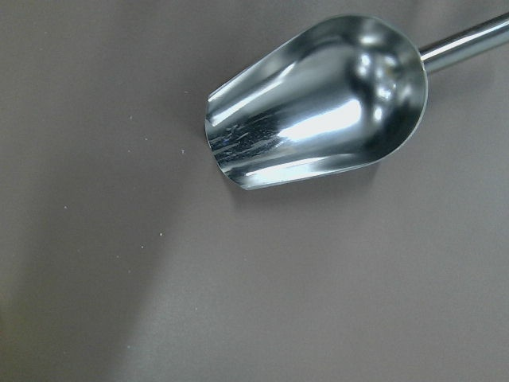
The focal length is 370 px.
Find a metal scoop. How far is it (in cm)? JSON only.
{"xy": [318, 104], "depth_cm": 25.5}
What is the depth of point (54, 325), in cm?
26.5
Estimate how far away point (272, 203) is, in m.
0.27
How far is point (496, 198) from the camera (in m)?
0.29
